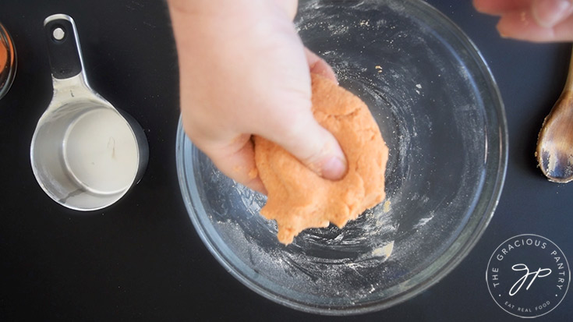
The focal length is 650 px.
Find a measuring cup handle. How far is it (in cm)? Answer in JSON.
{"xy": [63, 46], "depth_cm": 50.0}
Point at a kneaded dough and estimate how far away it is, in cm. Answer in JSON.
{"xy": [313, 189], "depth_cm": 39.0}
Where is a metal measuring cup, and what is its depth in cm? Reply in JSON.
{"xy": [83, 132], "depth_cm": 52.7}
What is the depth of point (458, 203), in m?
0.456
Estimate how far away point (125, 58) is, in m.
0.524
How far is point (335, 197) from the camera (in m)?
0.395
